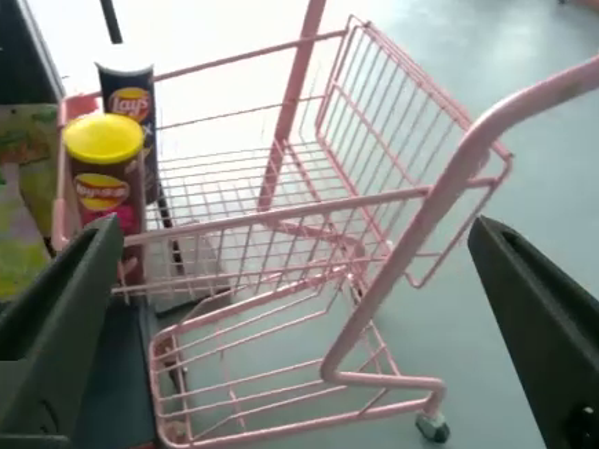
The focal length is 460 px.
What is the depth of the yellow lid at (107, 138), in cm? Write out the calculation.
Actual size ≈ 6.7 cm
Edge pixels: (62, 138), (142, 138)
Size in pixels = 142 − 62 = 80 px
Depth = focal length × actual size / size in pixels = 460 × 6.7 / 80 = 38.5 cm
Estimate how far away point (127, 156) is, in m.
0.397
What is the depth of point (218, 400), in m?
1.078
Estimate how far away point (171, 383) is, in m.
1.057
